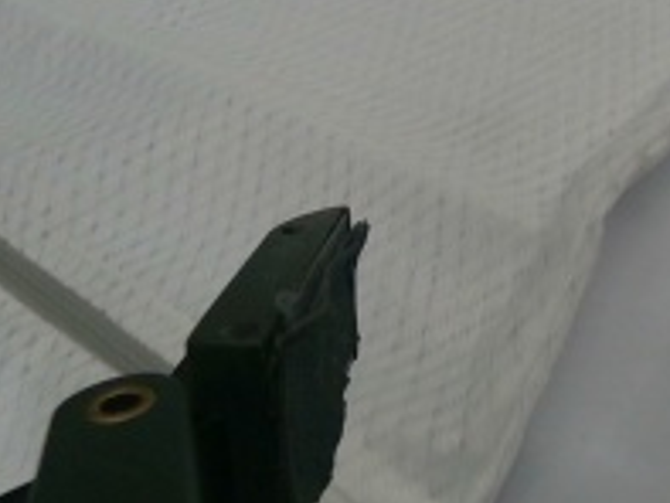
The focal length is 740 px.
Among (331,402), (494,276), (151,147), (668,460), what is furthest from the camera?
(151,147)

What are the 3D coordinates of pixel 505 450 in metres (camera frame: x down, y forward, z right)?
(0.042, 0.155, 0.036)

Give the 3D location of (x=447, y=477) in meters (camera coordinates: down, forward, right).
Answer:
(0.048, 0.157, 0.024)

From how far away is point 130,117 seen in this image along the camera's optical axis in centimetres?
24.2

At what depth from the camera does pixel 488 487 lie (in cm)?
15.3

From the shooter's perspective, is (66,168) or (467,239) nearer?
(467,239)

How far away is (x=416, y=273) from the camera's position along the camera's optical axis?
0.185 meters

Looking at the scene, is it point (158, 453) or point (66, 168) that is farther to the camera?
point (66, 168)

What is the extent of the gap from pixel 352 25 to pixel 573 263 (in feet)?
0.390

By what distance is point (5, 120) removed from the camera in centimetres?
25.4

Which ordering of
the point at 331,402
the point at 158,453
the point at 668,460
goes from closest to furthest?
the point at 158,453 → the point at 331,402 → the point at 668,460

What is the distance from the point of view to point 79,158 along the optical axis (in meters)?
0.237

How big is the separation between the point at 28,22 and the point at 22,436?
0.516 feet

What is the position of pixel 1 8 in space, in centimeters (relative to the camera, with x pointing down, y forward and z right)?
(-8.8, 29.0, -11.6)

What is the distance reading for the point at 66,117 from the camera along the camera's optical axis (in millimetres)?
249

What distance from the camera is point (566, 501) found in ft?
0.482

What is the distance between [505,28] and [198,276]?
0.398ft

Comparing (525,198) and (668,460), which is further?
(525,198)

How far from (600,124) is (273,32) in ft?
0.376

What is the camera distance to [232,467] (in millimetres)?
78

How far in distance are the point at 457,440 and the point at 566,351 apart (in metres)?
0.031

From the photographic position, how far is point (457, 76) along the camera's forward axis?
0.730 feet

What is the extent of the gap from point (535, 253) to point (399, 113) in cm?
6.5
